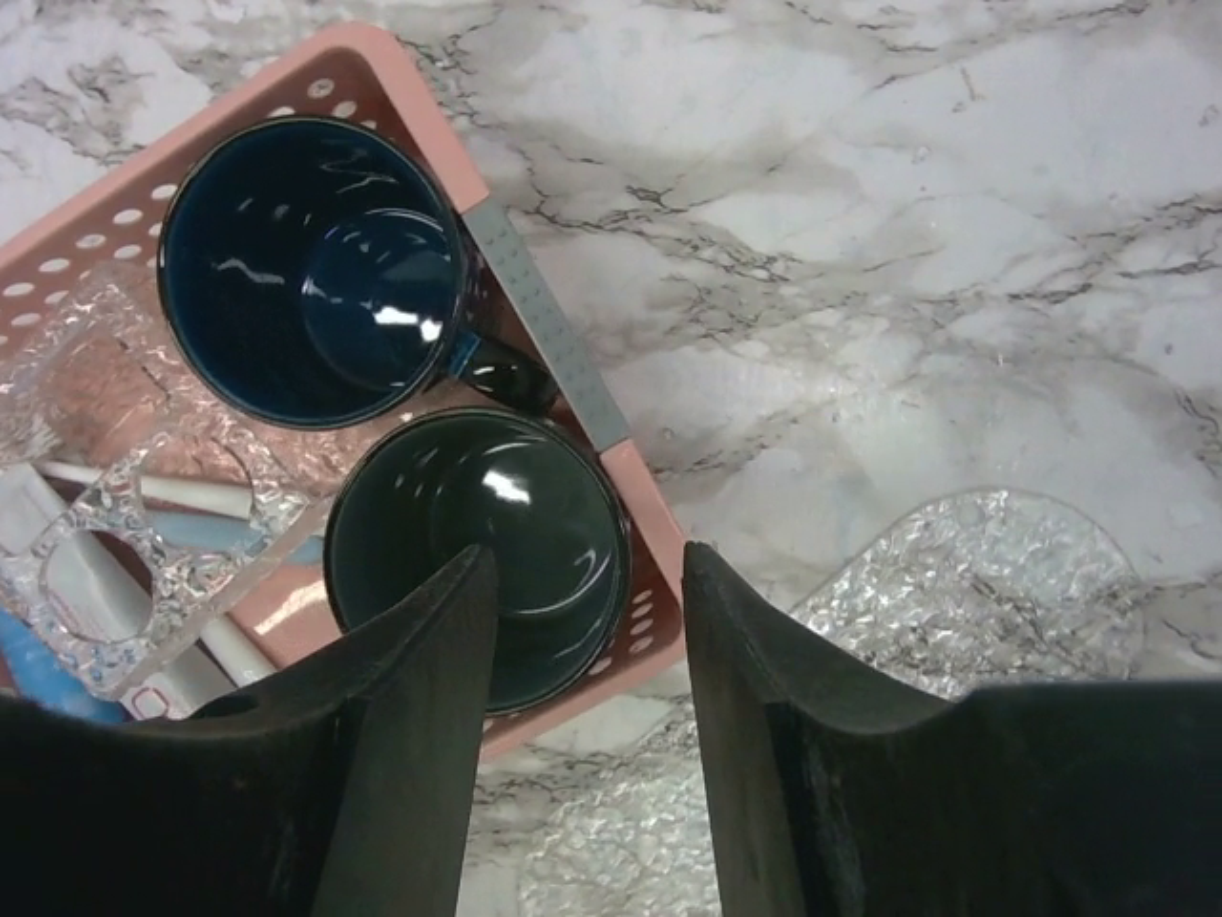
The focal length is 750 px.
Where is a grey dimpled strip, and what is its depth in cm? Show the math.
Position in the image: (489, 228)
Endpoints: (477, 205), (615, 443)
Span in the image = √((615 - 477)² + (443 - 205)²) = 275 px
True span ≈ 7.8 cm
Depth = focal length · true span / span in the image = 750 · 7.8 / 275 = 21.3 cm
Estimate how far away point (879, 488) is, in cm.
29.4
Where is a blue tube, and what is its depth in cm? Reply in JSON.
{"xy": [41, 679], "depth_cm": 29.7}
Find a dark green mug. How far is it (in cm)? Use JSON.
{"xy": [493, 478], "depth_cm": 28.9}
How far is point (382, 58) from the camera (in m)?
0.210
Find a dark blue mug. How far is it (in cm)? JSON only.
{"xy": [319, 287], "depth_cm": 28.8}
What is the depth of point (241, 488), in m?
0.227
